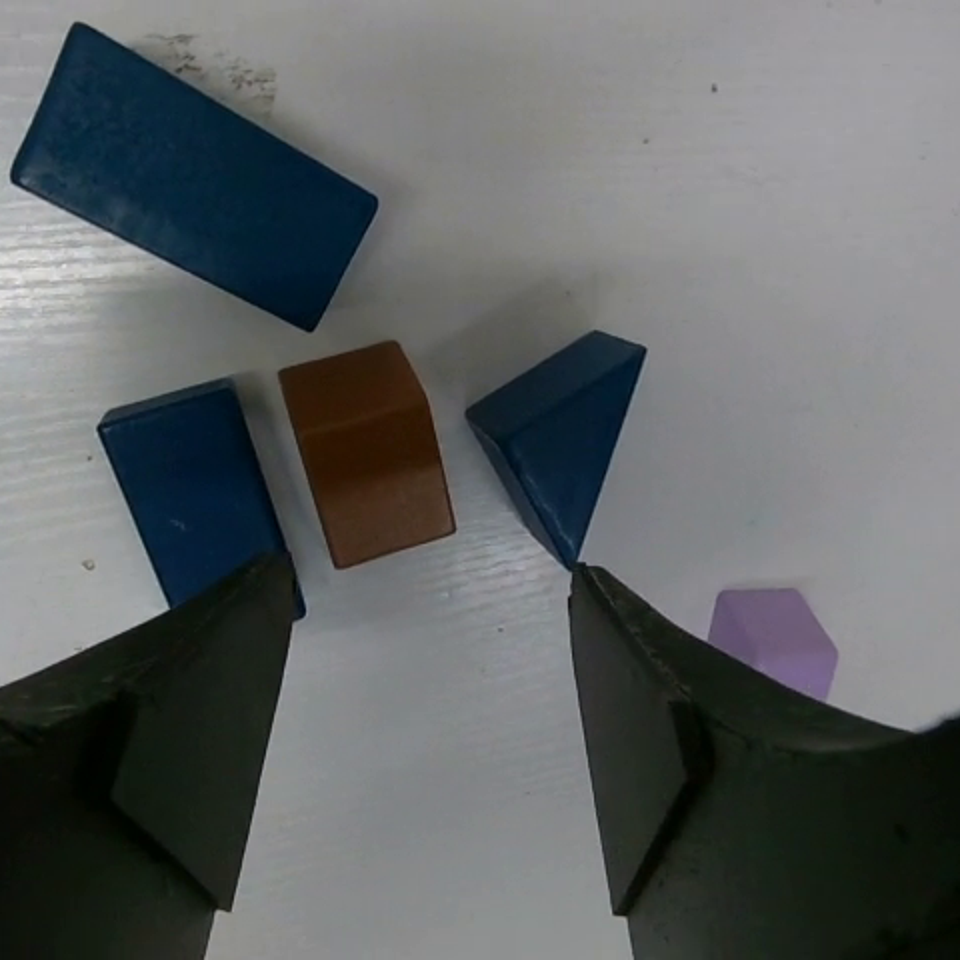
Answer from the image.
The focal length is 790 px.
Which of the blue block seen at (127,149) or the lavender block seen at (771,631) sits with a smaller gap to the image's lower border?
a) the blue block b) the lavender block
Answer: b
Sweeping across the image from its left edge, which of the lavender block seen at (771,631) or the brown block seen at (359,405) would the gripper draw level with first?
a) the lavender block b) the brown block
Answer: b
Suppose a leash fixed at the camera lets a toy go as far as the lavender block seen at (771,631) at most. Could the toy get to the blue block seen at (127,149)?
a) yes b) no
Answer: a
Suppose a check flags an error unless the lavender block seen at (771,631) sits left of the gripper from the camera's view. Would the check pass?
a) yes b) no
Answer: b
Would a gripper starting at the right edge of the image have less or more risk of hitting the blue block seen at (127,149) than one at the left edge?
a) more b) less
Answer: b
